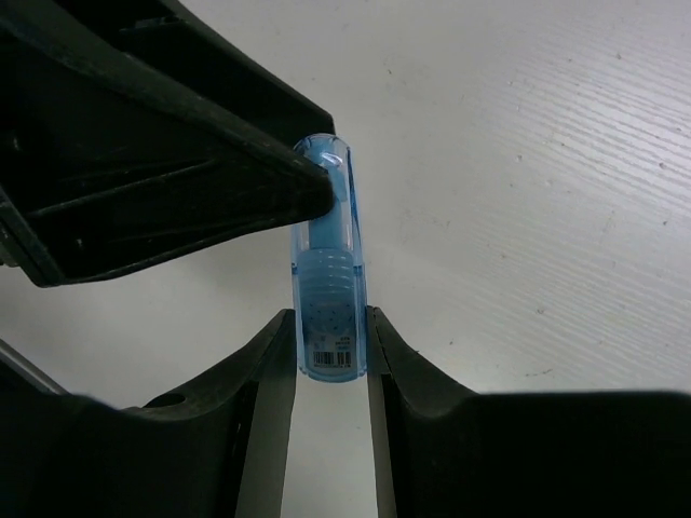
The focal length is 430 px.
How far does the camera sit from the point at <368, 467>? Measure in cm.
26.8 centimetres
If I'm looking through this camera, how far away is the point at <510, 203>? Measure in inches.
8.9 inches
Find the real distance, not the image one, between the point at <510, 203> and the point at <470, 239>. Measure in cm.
2.8 centimetres
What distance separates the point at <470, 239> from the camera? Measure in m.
0.235 metres
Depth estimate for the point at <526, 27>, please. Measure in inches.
8.5 inches
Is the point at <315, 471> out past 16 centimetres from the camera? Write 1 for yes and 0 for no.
1
